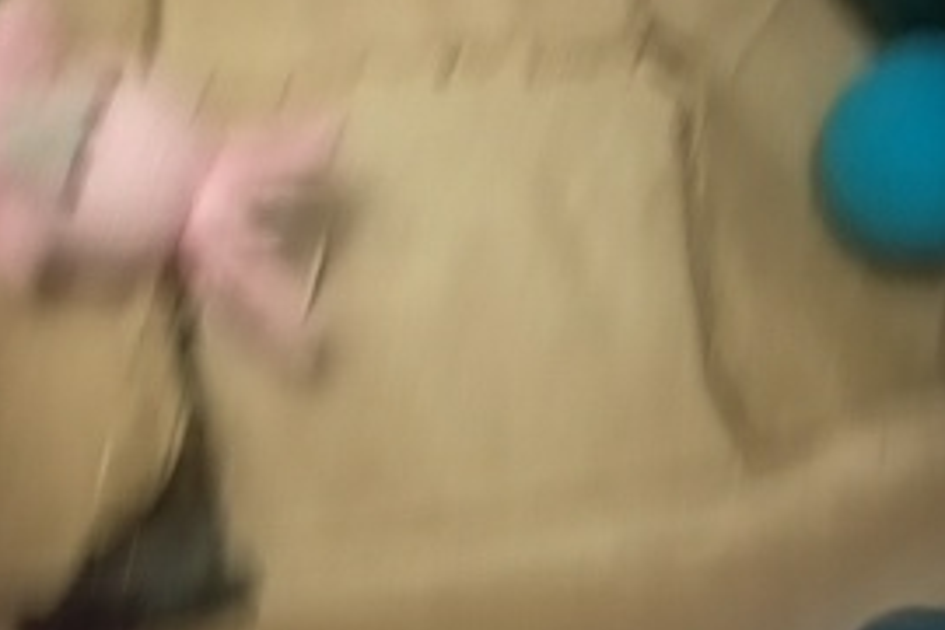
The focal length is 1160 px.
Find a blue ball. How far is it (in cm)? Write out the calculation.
Pixel: (929, 145)
Edge pixels: (927, 36), (927, 267)
Size in the image = 267 - 36 = 231 px
Actual size ≈ 4.4 cm
Depth = focal length · actual size / size in the image = 1160 · 4.4 / 231 = 22.1 cm
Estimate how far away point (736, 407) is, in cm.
23.5
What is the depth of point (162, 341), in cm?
23.5
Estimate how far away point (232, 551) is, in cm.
23.3
